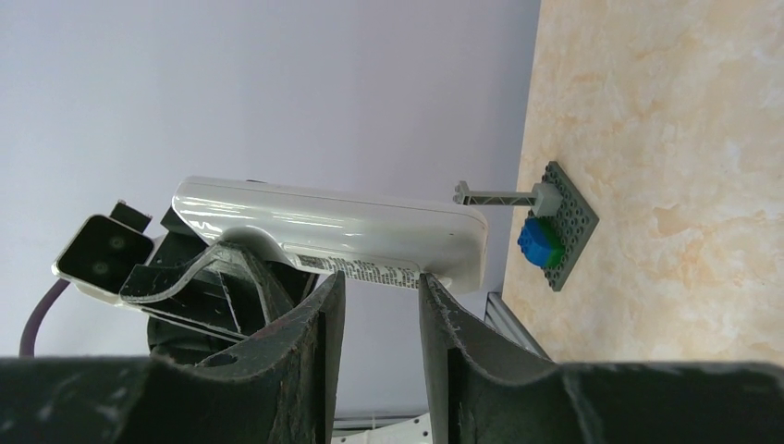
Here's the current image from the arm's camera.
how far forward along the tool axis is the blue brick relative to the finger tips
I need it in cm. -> 23.5 cm
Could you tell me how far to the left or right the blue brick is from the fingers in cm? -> Right: 19.5 cm
